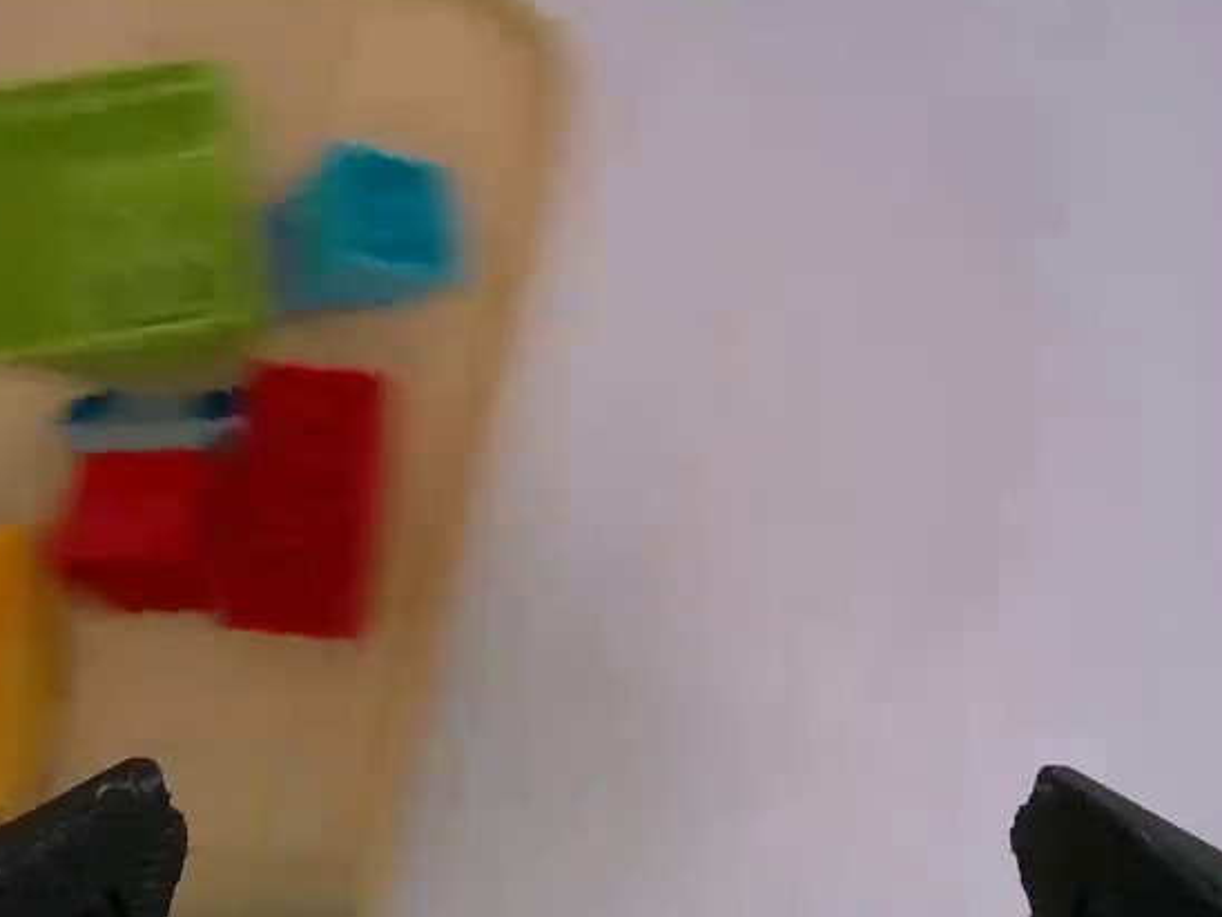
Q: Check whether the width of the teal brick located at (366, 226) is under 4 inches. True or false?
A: True
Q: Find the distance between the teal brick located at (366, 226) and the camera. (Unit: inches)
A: 8.4 inches
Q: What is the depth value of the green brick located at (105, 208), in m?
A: 0.217 meters
